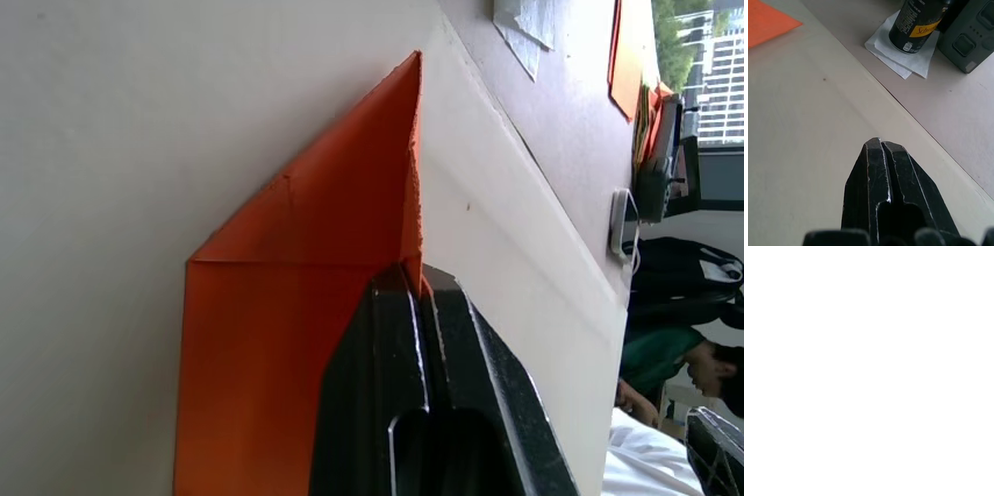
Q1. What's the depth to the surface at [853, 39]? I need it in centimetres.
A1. 29.5 cm

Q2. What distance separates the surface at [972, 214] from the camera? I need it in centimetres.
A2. 23.5 cm

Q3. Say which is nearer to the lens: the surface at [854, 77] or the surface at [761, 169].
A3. the surface at [761, 169]

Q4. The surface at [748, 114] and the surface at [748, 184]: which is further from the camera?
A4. the surface at [748, 114]

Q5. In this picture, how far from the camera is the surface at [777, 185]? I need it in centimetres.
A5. 16.9 cm

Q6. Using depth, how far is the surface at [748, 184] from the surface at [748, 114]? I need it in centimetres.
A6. 6.7 cm

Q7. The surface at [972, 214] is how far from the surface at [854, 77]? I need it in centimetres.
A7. 22.1 cm

